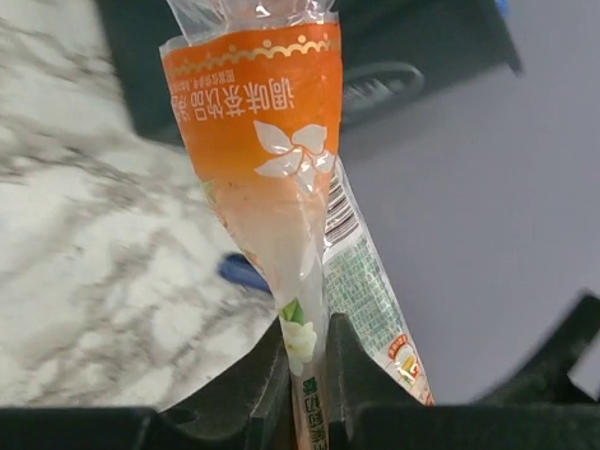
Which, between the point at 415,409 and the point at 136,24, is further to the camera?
the point at 136,24

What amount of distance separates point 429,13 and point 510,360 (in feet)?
1.758

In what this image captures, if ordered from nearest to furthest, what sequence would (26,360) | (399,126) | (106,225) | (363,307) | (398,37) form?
1. (363,307)
2. (26,360)
3. (398,37)
4. (106,225)
5. (399,126)

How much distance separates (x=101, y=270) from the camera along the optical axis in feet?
1.390

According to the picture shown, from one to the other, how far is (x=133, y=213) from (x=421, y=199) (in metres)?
0.449

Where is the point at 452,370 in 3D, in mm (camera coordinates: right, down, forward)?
(243, 230, 762)

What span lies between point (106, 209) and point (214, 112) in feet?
1.241

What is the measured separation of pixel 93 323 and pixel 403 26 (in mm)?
339

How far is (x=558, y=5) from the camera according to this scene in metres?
0.657

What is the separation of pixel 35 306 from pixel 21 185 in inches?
3.73

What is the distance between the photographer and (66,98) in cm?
46.3

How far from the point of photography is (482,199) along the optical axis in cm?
72.1

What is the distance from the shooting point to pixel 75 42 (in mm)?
497

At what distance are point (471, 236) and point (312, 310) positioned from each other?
665 mm

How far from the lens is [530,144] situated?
0.683 metres

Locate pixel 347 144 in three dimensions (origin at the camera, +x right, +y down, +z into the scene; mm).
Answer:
(78, -130, 820)

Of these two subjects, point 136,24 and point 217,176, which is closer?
point 217,176

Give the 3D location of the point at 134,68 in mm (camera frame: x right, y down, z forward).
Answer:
(-159, -150, 504)

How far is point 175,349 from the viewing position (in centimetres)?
45.6

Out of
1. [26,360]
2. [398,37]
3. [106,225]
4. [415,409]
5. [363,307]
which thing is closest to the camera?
[415,409]

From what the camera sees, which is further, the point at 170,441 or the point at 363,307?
the point at 363,307

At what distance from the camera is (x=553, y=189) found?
0.671 metres

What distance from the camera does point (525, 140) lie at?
68.6cm
